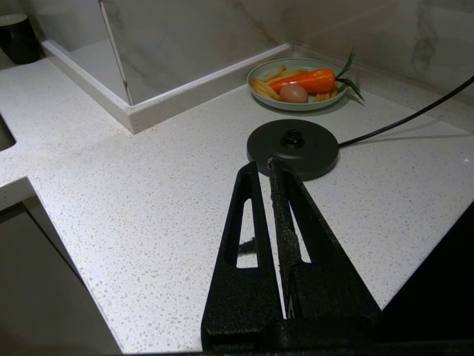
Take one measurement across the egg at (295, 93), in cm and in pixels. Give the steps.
Physical size ≈ 4.8 cm
Edge pixels: (280, 93), (307, 93)
Size in the image = 307 − 280 = 27 px
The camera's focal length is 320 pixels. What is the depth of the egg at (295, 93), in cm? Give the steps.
Depth = focal length × physical size ÷ size in the image = 320 × 4.8 ÷ 27 = 56.9 cm
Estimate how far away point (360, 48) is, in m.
0.603
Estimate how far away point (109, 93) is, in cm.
57.6
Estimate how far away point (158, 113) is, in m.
0.565
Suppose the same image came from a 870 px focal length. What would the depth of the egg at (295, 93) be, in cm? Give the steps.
Depth = focal length × physical size ÷ size in the image = 870 × 4.8 ÷ 27 = 154.7 cm
